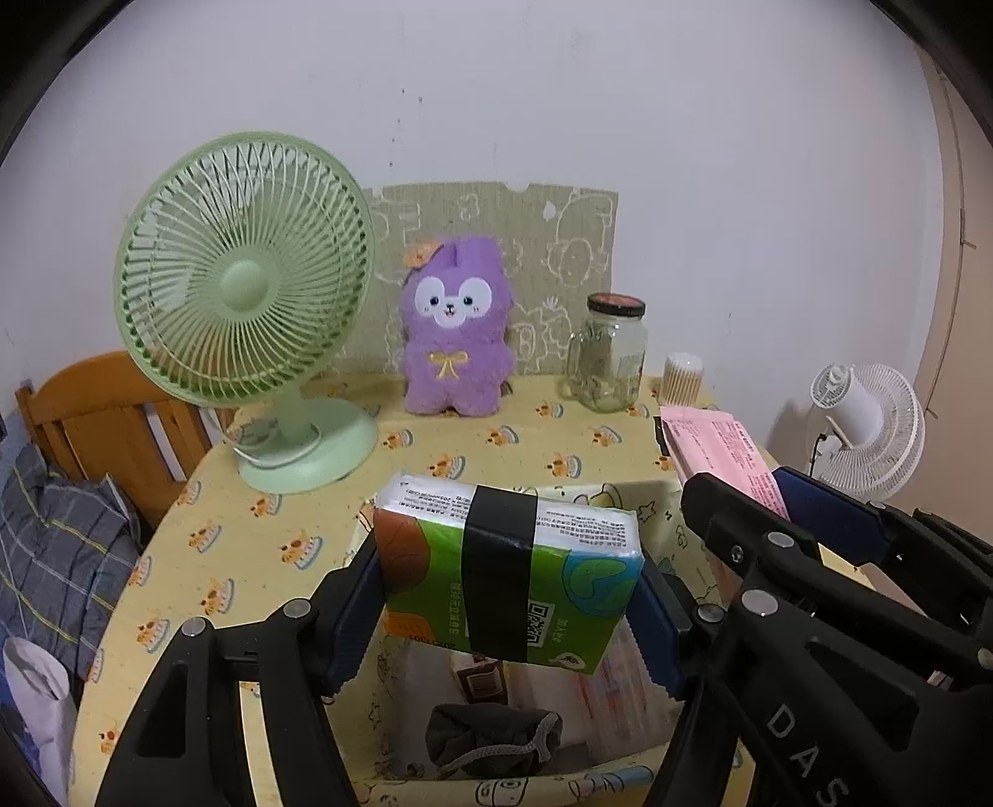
Query: Numbering the items starting from the image's left edge, which gets number 1, the green fan at (x=245, y=292) or the purple plush at (x=456, y=333)?
Result: the green fan
Query: If the gripper were directly over the green fan at (x=245, y=292) but should be over the green tissue pack at (x=515, y=572), which way should it shift to correct the error, left or right?
Result: right
Query: Sweeping your gaze down the frame from its upper edge, which would you notice first, the purple plush at (x=456, y=333) or the green tissue pack at (x=515, y=572)?
Result: the purple plush
Query: If y increases upward from the bottom of the image, is the y of the purple plush at (x=456, y=333) minus the y of the green tissue pack at (x=515, y=572) positive or negative?
Result: positive
